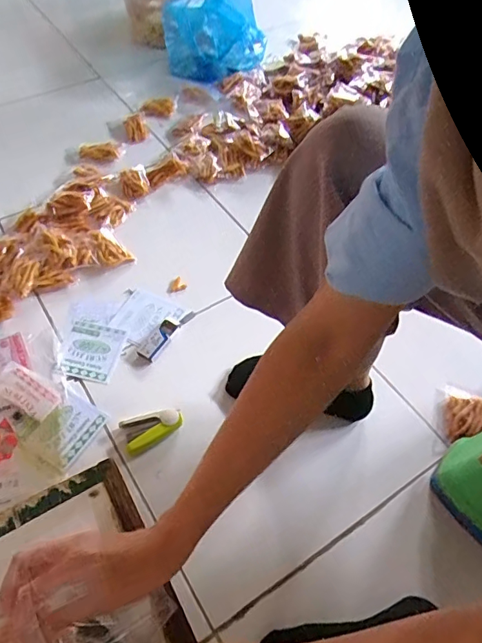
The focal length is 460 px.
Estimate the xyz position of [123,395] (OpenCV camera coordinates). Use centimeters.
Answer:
(-17.7, 11.1, 68.0)

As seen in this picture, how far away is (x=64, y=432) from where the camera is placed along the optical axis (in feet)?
2.08

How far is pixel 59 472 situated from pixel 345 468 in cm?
38.8

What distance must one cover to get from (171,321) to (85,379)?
0.538 feet

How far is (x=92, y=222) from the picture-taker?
34.28 inches

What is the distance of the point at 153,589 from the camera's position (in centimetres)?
35.1

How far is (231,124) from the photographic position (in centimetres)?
107.6

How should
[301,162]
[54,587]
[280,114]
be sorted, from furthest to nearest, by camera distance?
[280,114], [301,162], [54,587]

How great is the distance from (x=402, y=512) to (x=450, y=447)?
11.7 cm

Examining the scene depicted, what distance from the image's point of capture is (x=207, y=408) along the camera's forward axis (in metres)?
0.66

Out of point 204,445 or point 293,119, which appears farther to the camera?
point 293,119

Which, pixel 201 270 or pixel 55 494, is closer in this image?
pixel 55 494

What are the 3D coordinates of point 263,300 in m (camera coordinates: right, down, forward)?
(0.027, -0.026, 0.574)

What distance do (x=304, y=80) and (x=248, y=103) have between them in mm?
147

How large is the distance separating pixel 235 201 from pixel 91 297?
36.6 cm

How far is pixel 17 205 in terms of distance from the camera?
1.53 m

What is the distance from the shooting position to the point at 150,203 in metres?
0.93

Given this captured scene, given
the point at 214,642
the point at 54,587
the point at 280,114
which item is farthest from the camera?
the point at 280,114

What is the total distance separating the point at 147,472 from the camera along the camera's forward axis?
23.86 inches

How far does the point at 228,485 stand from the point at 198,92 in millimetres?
1054

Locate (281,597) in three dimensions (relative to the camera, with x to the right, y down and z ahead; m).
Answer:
(0.047, 0.321, 0.533)

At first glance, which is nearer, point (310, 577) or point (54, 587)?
point (54, 587)

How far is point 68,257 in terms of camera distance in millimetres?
783
